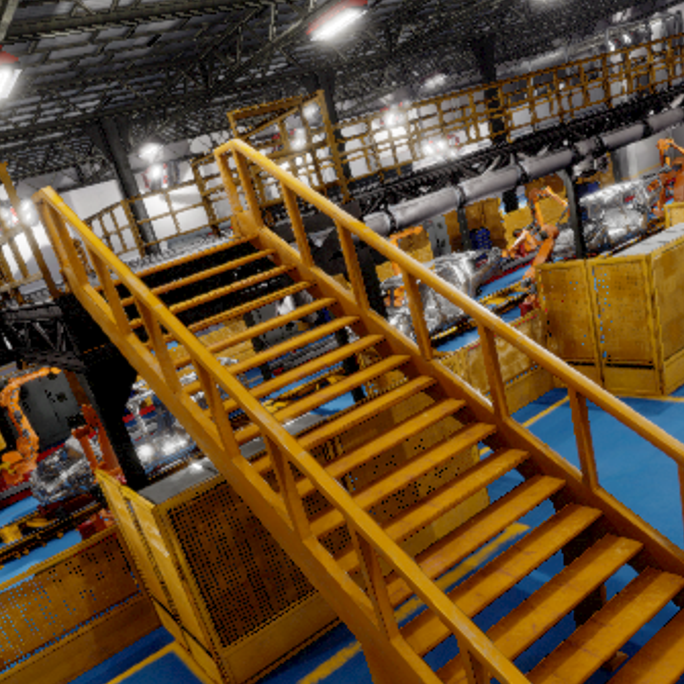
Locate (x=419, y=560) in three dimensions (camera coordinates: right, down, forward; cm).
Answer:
(56, 161, 461)

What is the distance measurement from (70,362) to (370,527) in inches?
196

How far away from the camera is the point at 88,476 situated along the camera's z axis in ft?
38.7

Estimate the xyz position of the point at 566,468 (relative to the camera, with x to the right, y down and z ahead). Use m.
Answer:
(1.77, 1.04, 5.18)

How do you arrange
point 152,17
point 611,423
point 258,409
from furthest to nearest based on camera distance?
point 152,17, point 611,423, point 258,409

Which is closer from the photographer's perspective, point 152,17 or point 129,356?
point 129,356

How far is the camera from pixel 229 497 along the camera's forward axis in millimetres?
6350

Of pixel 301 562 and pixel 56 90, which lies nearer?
pixel 301 562

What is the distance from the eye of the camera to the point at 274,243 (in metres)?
7.43

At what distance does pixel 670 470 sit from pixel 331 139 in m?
5.94

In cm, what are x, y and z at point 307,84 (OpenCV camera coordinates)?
(-124, -832, 2330)

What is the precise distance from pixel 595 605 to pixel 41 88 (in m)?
18.8

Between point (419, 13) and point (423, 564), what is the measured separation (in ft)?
82.4

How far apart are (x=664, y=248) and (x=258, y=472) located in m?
7.94

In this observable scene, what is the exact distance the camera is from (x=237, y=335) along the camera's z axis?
6310 millimetres

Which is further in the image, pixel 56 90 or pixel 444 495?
pixel 56 90

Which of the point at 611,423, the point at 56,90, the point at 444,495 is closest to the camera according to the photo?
the point at 444,495

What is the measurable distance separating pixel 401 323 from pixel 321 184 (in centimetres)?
788

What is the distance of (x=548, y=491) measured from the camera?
16.8ft

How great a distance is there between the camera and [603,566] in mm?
4652

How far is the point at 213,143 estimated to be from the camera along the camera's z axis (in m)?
37.7

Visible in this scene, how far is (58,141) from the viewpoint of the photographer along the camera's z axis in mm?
25734

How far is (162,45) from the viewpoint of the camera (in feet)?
60.9
